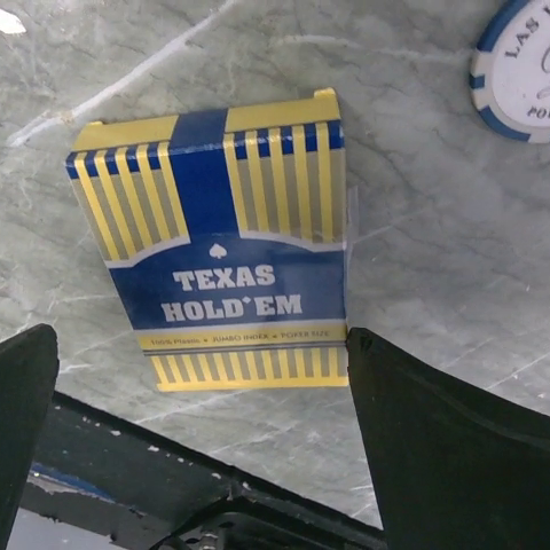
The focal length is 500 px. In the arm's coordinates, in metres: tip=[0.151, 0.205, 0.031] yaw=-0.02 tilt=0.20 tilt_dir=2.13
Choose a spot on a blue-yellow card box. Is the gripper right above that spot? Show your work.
Blue-yellow card box: at (211, 186)
Spot straight below the gripper: (200, 328)
Gap right in the picture: about 0.005 m
Gap up in the picture: about 0.050 m
Picture right, in the arm's axes = (cos(yaw), sin(yaw)) = (cos(-0.02), sin(-0.02)) = (1.000, -0.020)
Picture up, in the arm's axes = (-sin(yaw), cos(yaw)) = (0.020, 1.000)
Move = gap right * picture right + gap up * picture up = 0.005 * (1.000, -0.020) + 0.050 * (0.020, 1.000) = (0.006, 0.050) m
Target = tip + move = (0.151, 0.205) + (0.006, 0.050) = (0.157, 0.255) m
Distance to move = sqrt(0.006^2 + 0.050^2) = 0.050 m
Lined up (within 0.02 m)? 0.050 >= 0.02, so no
